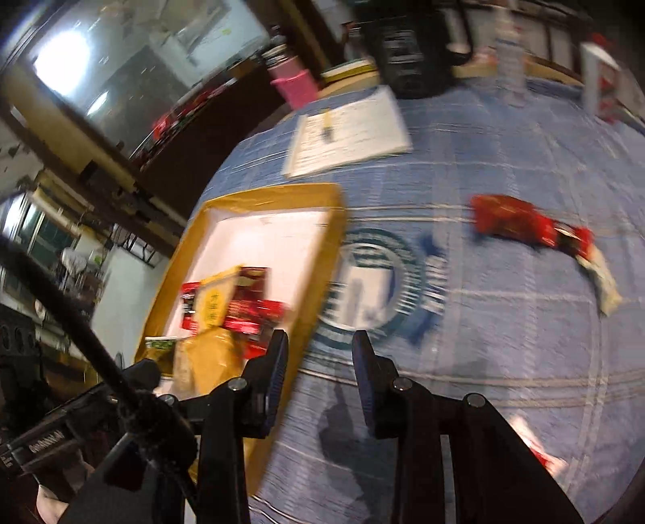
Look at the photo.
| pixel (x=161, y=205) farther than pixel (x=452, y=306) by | 92.3 cm |
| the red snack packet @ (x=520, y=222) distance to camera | 14.8 cm |
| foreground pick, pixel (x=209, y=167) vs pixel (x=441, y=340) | pixel (x=441, y=340) |
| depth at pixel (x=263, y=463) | 16.1 cm |
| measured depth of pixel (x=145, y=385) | 10.7 cm |
